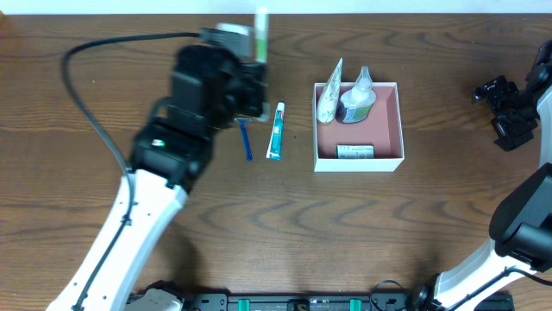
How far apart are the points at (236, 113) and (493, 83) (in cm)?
54.9
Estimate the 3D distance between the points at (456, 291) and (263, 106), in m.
0.425
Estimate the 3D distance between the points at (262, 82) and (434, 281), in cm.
47.7
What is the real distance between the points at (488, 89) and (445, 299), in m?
0.419
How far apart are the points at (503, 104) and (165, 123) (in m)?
0.620
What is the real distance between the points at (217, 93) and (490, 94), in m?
0.565
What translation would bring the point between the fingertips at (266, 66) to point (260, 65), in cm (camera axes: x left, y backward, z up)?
0.8, 4.2, -0.7
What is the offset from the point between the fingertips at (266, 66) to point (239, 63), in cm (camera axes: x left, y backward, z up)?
4.0, 5.9, -0.8
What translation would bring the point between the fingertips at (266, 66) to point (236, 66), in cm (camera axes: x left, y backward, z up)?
4.3, 6.9, -1.4
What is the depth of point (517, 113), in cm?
71.2
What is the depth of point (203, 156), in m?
0.480
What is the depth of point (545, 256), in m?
0.494
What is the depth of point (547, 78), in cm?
59.8
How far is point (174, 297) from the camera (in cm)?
67.7
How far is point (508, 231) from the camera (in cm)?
49.5
